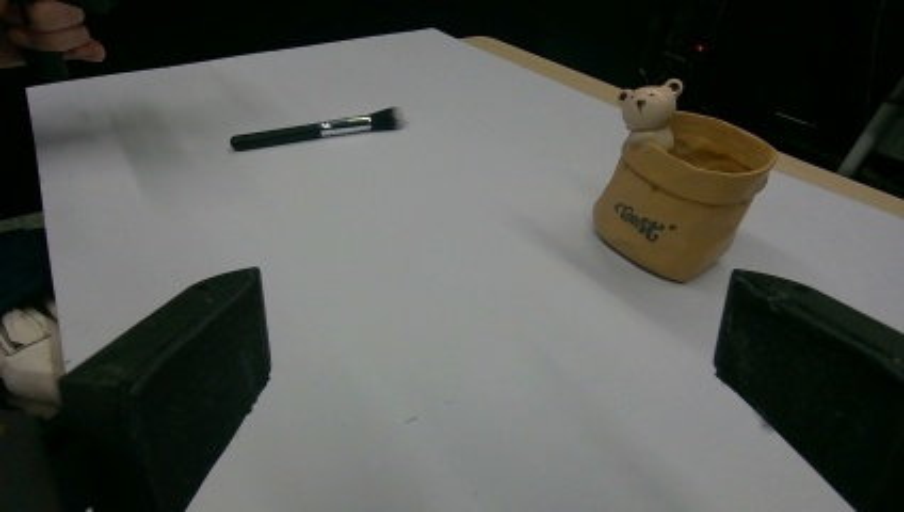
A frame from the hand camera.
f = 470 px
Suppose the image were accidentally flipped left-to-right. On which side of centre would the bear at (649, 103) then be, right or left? Left.
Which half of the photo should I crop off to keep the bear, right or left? Left.
